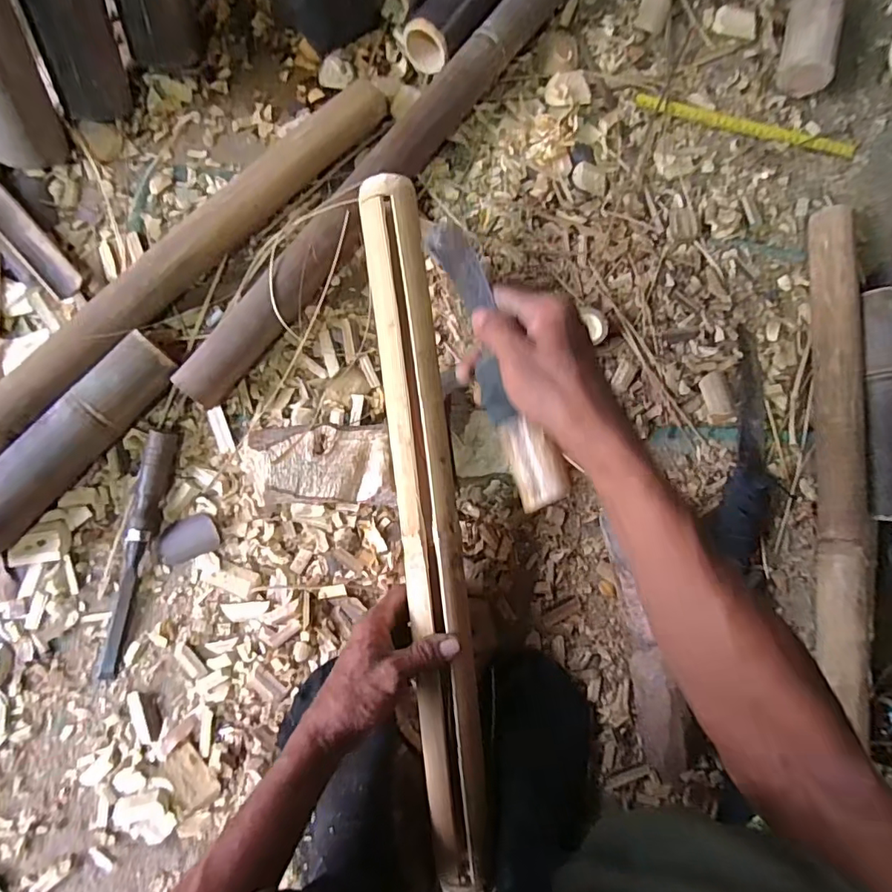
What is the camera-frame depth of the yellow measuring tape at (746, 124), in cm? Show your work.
Edge pixels: (635, 100), (855, 152)
Physical span parallel to the image plane ≈ 29.4 cm
Span in the image = √((855 - 635)² + (152 - 100)²) = 226 px
Focal length ≈ 510 px
Depth = focal length · physical span / span in the image = 510 · 29.4 / 226 = 66.3 cm
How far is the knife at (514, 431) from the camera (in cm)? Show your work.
Edge pixels: (439, 222), (552, 504)
Physical span parallel to the image plane ≈ 22.5 cm
Span in the image = √((552 - 439)² + (504 - 222)²) = 304 px
Depth = focal length · physical span / span in the image = 510 · 22.5 / 304 = 37.7 cm
